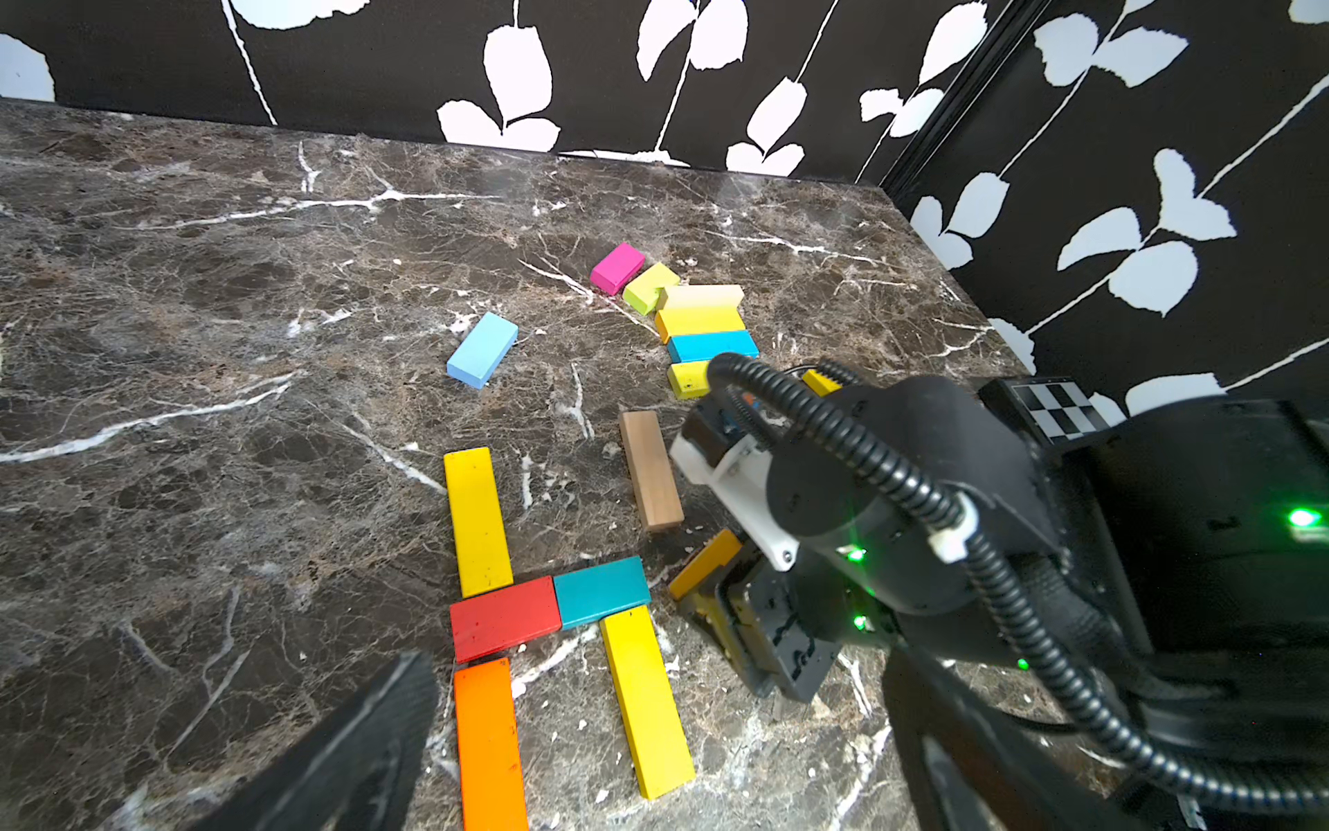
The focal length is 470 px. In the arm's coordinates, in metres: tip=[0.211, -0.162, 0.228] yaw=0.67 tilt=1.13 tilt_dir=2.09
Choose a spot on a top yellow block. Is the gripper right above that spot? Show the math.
Top yellow block: pixel (475, 521)
Going straight down, the gripper lands at: (536, 734)
Gap right in the image ≈ -0.055 m
Gap up in the image ≈ 0.105 m
Image right, in the arm's axes = (cos(yaw), sin(yaw)) = (cos(0.67), sin(0.67)) = (0.784, 0.621)
Image up, in the arm's axes = (-sin(yaw), cos(yaw)) = (-0.621, 0.784)
Move = gap right × image right + gap up × image up = -0.055 × (0.784, 0.621) + 0.105 × (-0.621, 0.784) = (-0.108, 0.048) m
Target = tip + move = (0.211, -0.162) + (-0.108, 0.048) = (0.103, -0.114) m
Length of the move = √((-0.108)² + 0.048²) = 0.118 m
Lined up (within 0.02 m)? 0.118 ≥ 0.02, so no
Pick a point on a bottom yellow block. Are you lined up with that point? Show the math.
Bottom yellow block: pixel (646, 701)
Going straight down, the gripper lands at: (536, 734)
Gap right in the image ≈ 0.061 m
Gap up in the image ≈ 0.016 m
Image right, in the arm's axes = (cos(yaw), sin(yaw)) = (cos(0.67), sin(0.67)) = (0.784, 0.621)
Image up, in the arm's axes = (-sin(yaw), cos(yaw)) = (-0.621, 0.784)
Move = gap right × image right + gap up × image up = 0.061 × (0.784, 0.621) + 0.016 × (-0.621, 0.784) = (0.038, 0.050) m
Target = tip + move = (0.211, -0.162) + (0.038, 0.050) = (0.249, -0.112) m
Length of the move = √(0.038² + 0.050²) = 0.063 m
Lined up (within 0.02 m)? 0.063 ≥ 0.02, so no
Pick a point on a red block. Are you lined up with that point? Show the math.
Red block: pixel (504, 618)
Going straight down, the gripper lands at: (536, 734)
Gap right in the image ≈ -0.027 m
Gap up in the image ≈ 0.052 m
Image right, in the arm's axes = (cos(yaw), sin(yaw)) = (cos(0.67), sin(0.67)) = (0.784, 0.621)
Image up, in the arm's axes = (-sin(yaw), cos(yaw)) = (-0.621, 0.784)
Move = gap right × image right + gap up × image up = -0.027 × (0.784, 0.621) + 0.052 × (-0.621, 0.784) = (-0.053, 0.024) m
Target = tip + move = (0.211, -0.162) + (-0.053, 0.024) = (0.158, -0.138) m
Length of the move = √((-0.053)² + 0.024²) = 0.058 m
Lined up (within 0.02 m)? 0.058 ≥ 0.02, so no
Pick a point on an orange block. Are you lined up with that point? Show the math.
Orange block: pixel (490, 742)
Going straight down, the gripper lands at: (536, 734)
Gap right in the image ≈ -0.025 m
Gap up in the image ≈ -0.004 m
Image right, in the arm's axes = (cos(yaw), sin(yaw)) = (cos(0.67), sin(0.67)) = (0.784, 0.621)
Image up, in the arm's axes = (-sin(yaw), cos(yaw)) = (-0.621, 0.784)
Move = gap right × image right + gap up × image up = -0.025 × (0.784, 0.621) + (-0.004) × (-0.621, 0.784) = (-0.017, -0.019) m
Target = tip + move = (0.211, -0.162) + (-0.017, -0.019) = (0.194, -0.181) m
Length of the move = √((-0.017)² + (-0.019)²) = 0.025 m
Lined up (within 0.02 m)? 0.025 ≥ 0.02, so no
